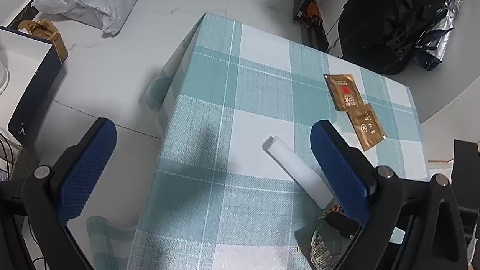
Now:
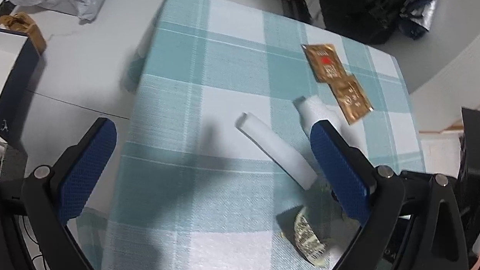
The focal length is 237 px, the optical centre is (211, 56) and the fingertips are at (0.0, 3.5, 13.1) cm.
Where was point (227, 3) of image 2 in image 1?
[255, 31]
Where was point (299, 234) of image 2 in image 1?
[314, 249]
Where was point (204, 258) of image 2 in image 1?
[225, 269]
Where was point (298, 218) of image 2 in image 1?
[314, 234]
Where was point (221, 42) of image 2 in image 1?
[251, 69]
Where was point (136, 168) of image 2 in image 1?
[169, 183]
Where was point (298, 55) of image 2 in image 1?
[320, 84]
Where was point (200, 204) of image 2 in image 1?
[226, 218]
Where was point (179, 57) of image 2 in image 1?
[212, 81]
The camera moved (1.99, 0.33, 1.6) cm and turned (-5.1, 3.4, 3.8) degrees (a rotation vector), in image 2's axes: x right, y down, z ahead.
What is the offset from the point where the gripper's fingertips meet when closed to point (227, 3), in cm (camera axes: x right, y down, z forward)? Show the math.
In image 1: (255, 31)
Lens distortion: too large to triangulate
Estimated depth ~ 30.2 cm
Right of the camera ~ 2.1 cm
Down from the camera ~ -6.9 cm
Offset = (right, down, depth) - fingertips = (2.1, -6.9, 30.2) - (0.0, 3.5, 13.1) = (2.1, -10.4, 17.1) cm
Would closing now pinch that exact spot? no
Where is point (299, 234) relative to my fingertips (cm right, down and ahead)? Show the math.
In image 1: (314, 249)
Lens distortion: too large to triangulate
Estimated depth ~ 15.1 cm
Right of the camera ~ 7.6 cm
Down from the camera ~ 15.4 cm
Offset = (right, down, depth) - fingertips = (7.6, 15.4, 15.1) - (0.0, 3.5, 13.1) = (7.6, 11.9, 2.0) cm
Would closing now pinch that exact spot? no
